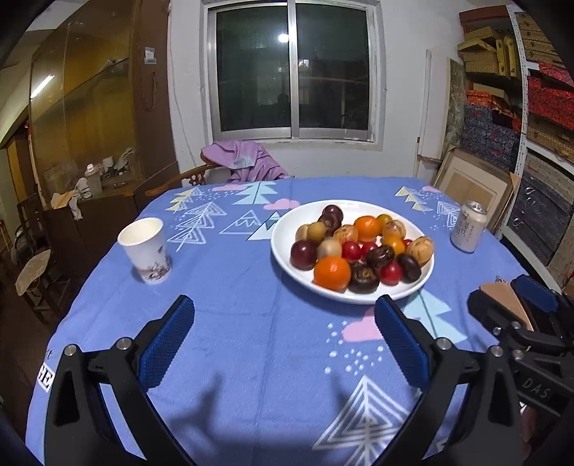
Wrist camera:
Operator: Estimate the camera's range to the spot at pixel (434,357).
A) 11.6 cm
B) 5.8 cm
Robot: B
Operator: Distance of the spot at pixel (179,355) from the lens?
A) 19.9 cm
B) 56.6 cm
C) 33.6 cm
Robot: A
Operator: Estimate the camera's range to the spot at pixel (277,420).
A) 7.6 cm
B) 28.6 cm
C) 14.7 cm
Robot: C
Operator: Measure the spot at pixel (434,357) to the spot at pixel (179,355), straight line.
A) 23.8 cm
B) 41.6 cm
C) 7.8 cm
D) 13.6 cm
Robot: A
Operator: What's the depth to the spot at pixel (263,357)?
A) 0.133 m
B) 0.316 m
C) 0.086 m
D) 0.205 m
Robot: D
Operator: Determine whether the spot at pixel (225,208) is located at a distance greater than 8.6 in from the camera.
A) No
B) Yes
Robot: B
